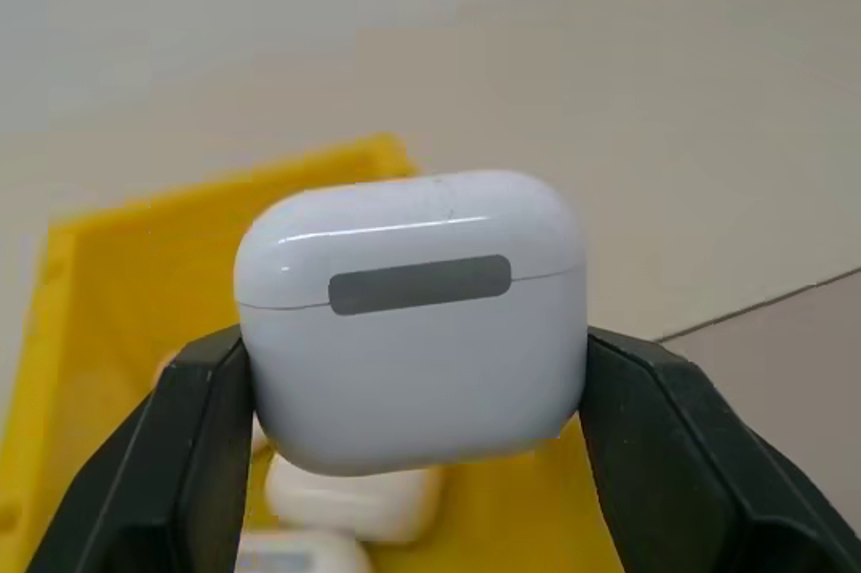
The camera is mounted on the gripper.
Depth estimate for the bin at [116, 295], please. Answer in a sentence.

Measured from the camera, the bin at [116, 295] is 0.197 m away.

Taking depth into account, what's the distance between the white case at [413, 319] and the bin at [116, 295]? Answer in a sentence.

The estimated distance from the bin at [116, 295] to the white case at [413, 319] is 0.139 m.

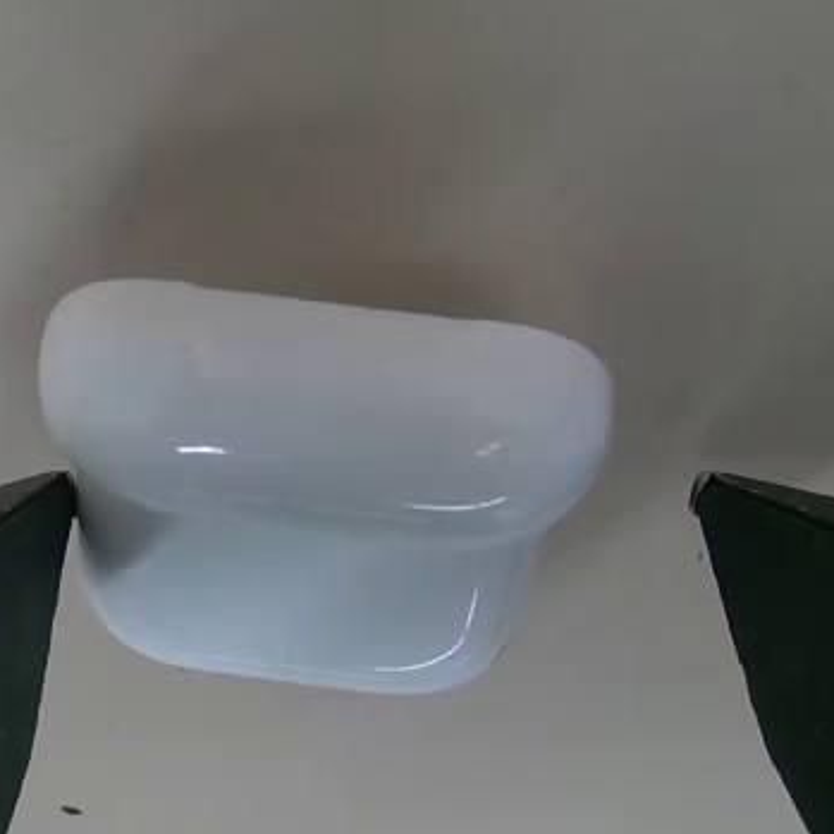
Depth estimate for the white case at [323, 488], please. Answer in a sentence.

Measured from the camera, the white case at [323, 488] is 0.083 m away.

